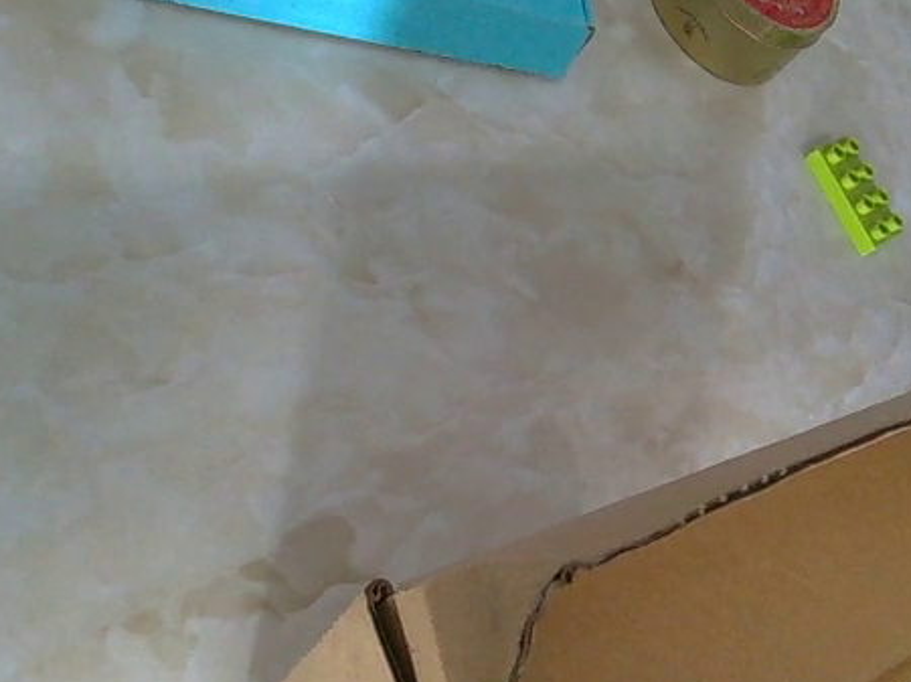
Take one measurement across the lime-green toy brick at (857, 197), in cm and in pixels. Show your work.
Actual size ≈ 6.1 cm
Opposite edges: (826, 144), (883, 241)
Apparent size = √((883 - 826)² + (241 - 144)²) = 113 px
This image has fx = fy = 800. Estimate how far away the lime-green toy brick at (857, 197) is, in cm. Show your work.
Distance from the camera = focal length × actual size / apparent size = 800 × 6.1 / 113 = 43.2 cm
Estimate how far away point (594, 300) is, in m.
0.34
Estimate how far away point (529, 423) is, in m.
0.31
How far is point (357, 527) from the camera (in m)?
0.27
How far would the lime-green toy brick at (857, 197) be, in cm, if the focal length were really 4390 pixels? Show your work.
Distance from the camera = focal length × actual size / apparent size = 4390 × 6.1 / 113 = 237.0 cm
